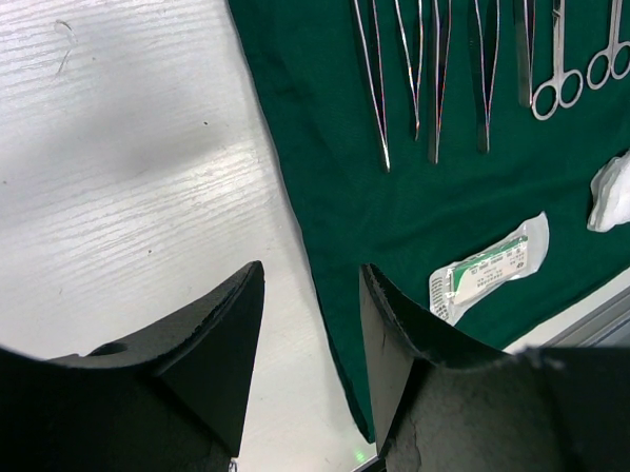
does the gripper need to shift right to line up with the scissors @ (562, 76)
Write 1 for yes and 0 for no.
1
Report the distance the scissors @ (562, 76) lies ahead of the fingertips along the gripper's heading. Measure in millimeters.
197 mm
